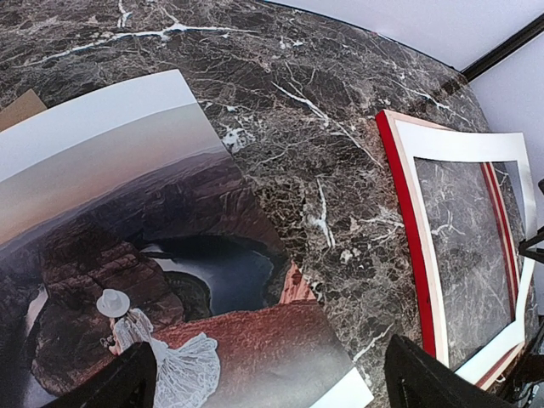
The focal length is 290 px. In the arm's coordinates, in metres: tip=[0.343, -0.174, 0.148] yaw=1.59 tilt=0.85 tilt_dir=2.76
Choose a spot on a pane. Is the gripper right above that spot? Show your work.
Pane: pixel (461, 217)
Going straight down, the gripper lands at: (200, 329)
Gap right in the picture: about 0.396 m
Gap up in the picture: about 0.131 m
Picture right, in the arm's axes = (cos(yaw), sin(yaw)) = (cos(1.59), sin(1.59)) = (-0.019, 1.000)
Picture up, in the arm's axes = (-sin(yaw), cos(yaw)) = (-1.000, -0.019)
Move = gap right * picture right + gap up * picture up = 0.396 * (-0.019, 1.000) + 0.131 * (-1.000, -0.019) = (-0.139, 0.394) m
Target = tip + move = (0.343, -0.174) + (-0.139, 0.394) = (0.204, 0.220) m
Distance to move = sqrt((-0.139)^2 + 0.394^2) = 0.418 m
Lined up (within 0.02 m)? 0.418 >= 0.02, so no
